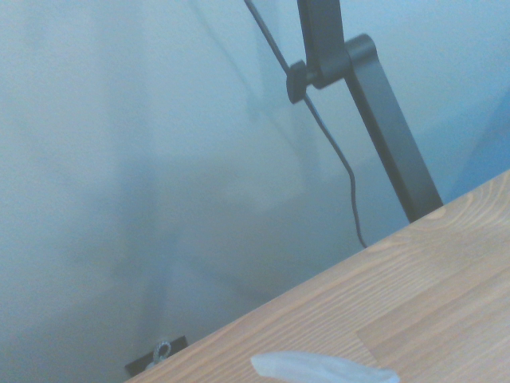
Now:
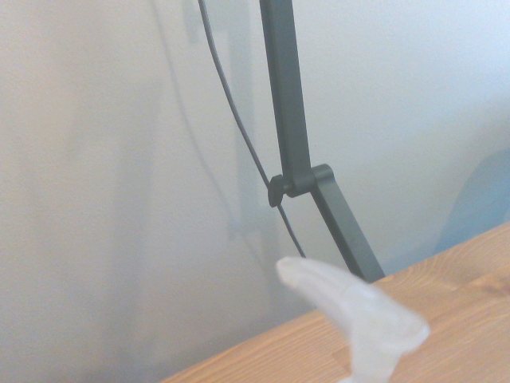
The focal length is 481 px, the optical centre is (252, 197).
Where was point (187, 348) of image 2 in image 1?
[212, 237]
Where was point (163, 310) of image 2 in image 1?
[182, 204]
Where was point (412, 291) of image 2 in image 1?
[467, 234]
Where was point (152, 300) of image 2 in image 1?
[168, 195]
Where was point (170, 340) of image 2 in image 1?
[192, 231]
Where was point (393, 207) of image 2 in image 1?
[445, 72]
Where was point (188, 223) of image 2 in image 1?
[199, 113]
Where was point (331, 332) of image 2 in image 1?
[357, 299]
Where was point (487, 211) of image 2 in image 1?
out of view
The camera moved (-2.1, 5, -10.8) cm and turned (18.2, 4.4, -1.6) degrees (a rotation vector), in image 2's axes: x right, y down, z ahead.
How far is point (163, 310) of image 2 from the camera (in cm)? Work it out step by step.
Same point in image 1: (182, 204)
Lens distortion: small
With the camera's turn undone = (182, 204) rotated by (-18.2, -4.4, 1.6) degrees = (136, 362)
Parallax in y = 362 − 310 = 52 px
Pixels from centre = 362 − 197 = 165 px
Depth = (focal length × move down − pixels from centre × move ahead) ÷ parallax = (481 × 5 − 165 × (-10.8)) ÷ 52 = (2405 − (-1782)) ÷ 52 = 4187 ÷ 52 = 80.5 cm
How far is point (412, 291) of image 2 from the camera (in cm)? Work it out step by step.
Same point in image 1: (467, 234)
Lens distortion: small
With the camera's turn undone = (467, 234) rotated by (-18.2, -4.4, 1.6) degrees = (436, 399)
Parallax in y = 399 − 291 = 108 px
Pixels from centre = 399 − 197 = 202 px
Depth = (focal length × move down − pixels from centre × move ahead) ÷ parallax = (481 × 5 − 202 × (-10.8)) ÷ 108 = (2405 − (-2181.6)) ÷ 108 = 4586.6 ÷ 108 = 42.5 cm
